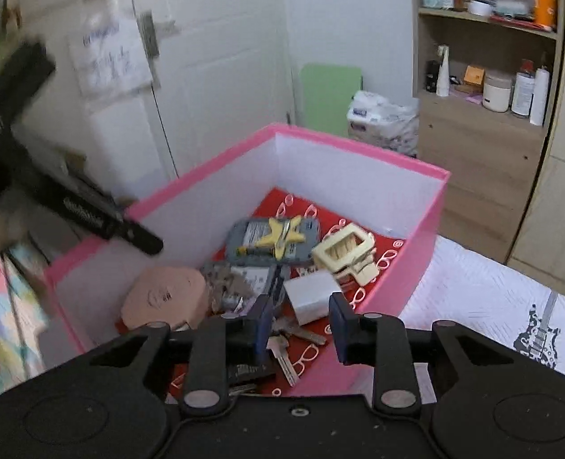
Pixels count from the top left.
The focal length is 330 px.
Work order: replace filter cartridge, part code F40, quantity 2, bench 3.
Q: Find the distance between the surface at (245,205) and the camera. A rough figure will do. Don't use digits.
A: Three hundred seventy-six millimetres.
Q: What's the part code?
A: The part code is F40.
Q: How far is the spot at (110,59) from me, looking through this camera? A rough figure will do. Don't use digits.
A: One thousand eight millimetres.
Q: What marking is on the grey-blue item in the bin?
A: It has a yellow star-like shape on it.
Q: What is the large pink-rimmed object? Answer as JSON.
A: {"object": "box"}
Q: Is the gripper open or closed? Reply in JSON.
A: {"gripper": "open"}
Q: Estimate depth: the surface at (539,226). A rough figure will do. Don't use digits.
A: Eight hundred seventy-nine millimetres.
